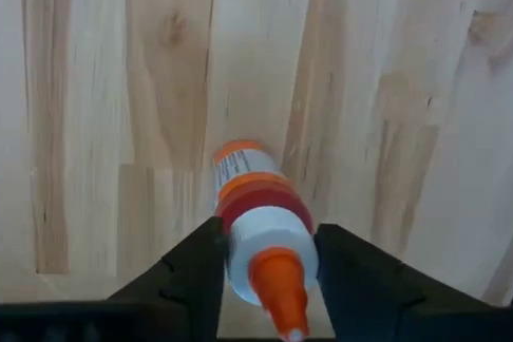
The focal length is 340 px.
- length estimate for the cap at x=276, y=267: 1 inch.
